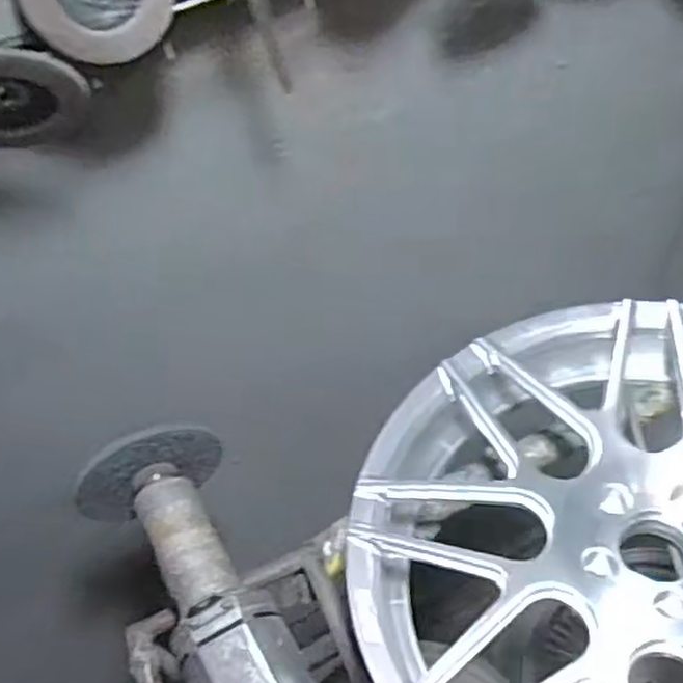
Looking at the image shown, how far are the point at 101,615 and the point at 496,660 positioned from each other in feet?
1.790

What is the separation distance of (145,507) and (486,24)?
52.8 centimetres

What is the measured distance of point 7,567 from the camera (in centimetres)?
92.6

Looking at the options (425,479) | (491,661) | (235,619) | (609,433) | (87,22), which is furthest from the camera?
(491,661)

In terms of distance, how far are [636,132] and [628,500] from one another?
1.444 feet

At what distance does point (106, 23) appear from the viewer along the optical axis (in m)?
0.526

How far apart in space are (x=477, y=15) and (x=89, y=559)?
0.796 metres

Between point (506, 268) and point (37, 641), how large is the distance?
762mm

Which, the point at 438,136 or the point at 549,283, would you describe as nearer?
the point at 438,136

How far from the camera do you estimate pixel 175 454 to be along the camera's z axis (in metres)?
0.722

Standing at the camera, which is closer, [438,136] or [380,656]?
[380,656]

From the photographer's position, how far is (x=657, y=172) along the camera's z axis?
0.886m

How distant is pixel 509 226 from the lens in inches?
34.93

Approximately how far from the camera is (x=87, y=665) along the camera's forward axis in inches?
41.00

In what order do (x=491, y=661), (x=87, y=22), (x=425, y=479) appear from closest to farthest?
1. (x=87, y=22)
2. (x=425, y=479)
3. (x=491, y=661)

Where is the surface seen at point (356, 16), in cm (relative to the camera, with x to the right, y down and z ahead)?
(1.5, -25.6, 64.5)

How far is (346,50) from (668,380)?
0.435 metres

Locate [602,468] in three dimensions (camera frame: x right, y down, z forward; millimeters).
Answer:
(230, 112, 637)

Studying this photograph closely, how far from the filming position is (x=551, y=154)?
32.80 inches

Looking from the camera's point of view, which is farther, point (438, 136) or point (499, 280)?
point (499, 280)

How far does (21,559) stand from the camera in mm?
938

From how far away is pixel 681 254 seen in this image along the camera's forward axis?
97.8cm

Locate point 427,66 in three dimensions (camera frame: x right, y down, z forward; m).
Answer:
(0.079, -0.242, 0.708)
